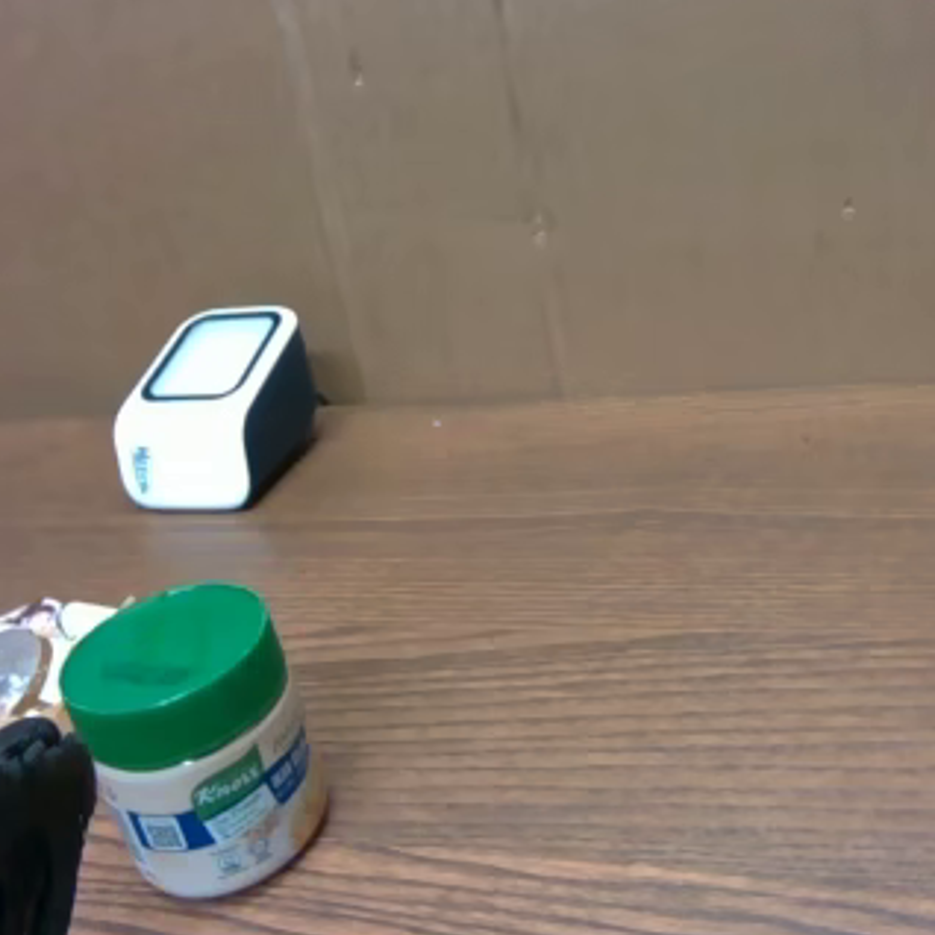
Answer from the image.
Query: From this vantage point, how far off is the green-lidded jar located at (172, 677)?
Result: I'd say 29.1 cm.
Query: how far away is the white barcode scanner located at (213, 430) from the camera in this shot
Result: It's 55.5 cm away.
Query: Roughly how far is the green-lidded jar located at (172, 677) from the white barcode scanner located at (213, 430) in the actual scene?
Result: Somewhere around 28.9 cm.
Query: I'm about to grab the white barcode scanner located at (213, 430). How wide is it?
Result: Around 11.5 cm, I'd say.
